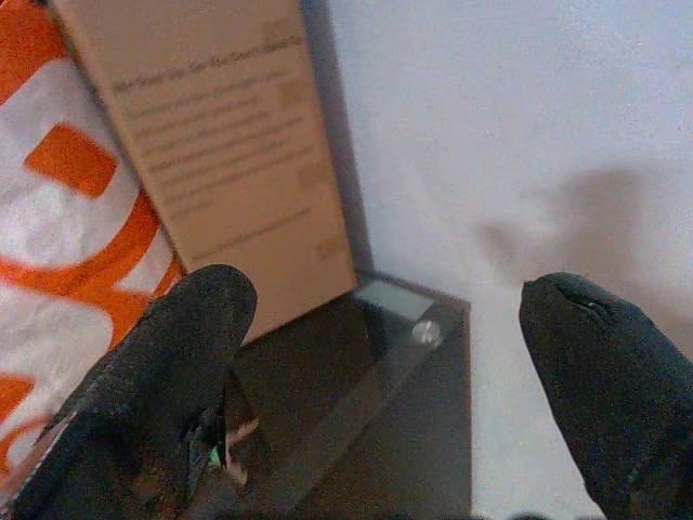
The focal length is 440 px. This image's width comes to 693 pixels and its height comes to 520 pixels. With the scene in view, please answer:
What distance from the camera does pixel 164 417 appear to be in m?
0.064

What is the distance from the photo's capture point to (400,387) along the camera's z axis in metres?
0.409

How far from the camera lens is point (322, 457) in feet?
1.173

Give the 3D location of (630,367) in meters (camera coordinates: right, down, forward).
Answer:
(0.044, 0.017, 0.068)

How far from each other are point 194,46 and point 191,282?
0.994ft

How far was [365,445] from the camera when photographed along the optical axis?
0.384 meters

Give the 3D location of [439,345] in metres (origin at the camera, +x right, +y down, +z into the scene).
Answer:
(0.089, 0.087, 0.445)

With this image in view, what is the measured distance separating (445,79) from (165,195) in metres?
0.253

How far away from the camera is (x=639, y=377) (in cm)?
6.7

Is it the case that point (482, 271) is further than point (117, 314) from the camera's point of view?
Yes

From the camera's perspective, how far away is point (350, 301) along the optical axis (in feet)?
1.675

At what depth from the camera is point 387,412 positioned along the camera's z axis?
0.400 m

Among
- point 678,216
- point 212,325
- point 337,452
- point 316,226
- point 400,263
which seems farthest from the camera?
point 400,263

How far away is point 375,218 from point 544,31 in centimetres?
26.1

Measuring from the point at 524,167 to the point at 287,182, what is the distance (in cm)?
20.9

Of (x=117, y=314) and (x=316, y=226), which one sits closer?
(x=117, y=314)

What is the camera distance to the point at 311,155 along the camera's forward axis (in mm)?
413

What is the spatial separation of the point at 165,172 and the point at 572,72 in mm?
315

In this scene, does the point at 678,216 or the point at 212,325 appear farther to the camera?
the point at 678,216

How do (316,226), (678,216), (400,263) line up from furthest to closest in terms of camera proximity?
1. (400,263)
2. (316,226)
3. (678,216)

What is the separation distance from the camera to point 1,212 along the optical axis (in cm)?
32.2

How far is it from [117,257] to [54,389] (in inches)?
5.03

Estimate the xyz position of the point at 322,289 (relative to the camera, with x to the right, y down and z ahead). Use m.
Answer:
(-0.031, 0.034, 0.491)
